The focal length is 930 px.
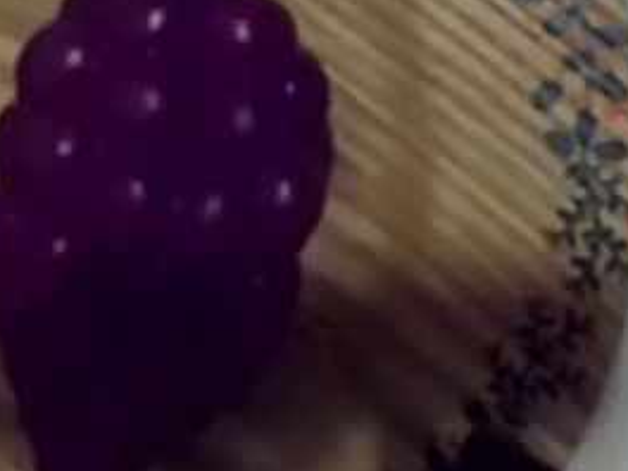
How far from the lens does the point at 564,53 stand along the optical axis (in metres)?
0.212

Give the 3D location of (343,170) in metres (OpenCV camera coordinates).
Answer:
(0.007, -0.015, 0.215)

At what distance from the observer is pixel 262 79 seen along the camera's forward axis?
0.172 meters

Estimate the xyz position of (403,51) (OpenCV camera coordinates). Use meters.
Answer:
(0.022, -0.043, 0.213)

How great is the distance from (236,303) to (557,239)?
8.3cm

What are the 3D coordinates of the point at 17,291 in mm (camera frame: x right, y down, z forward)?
(-58, 11, 175)

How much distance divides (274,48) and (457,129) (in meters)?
0.059

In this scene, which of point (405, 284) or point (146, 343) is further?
point (405, 284)

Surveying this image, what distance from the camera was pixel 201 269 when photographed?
17.4 centimetres

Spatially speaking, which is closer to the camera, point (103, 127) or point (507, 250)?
point (103, 127)

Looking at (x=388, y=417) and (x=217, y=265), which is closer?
(x=217, y=265)

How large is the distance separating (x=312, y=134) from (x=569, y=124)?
70 millimetres

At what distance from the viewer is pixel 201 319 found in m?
0.177

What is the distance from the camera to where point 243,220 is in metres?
0.175

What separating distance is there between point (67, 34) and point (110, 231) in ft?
0.128

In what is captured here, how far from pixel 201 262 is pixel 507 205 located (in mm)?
80

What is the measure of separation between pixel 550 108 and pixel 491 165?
20 mm

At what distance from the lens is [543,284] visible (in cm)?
21.6

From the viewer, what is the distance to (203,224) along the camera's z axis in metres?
0.172

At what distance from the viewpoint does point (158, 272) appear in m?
0.172

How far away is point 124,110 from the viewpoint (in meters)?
0.166
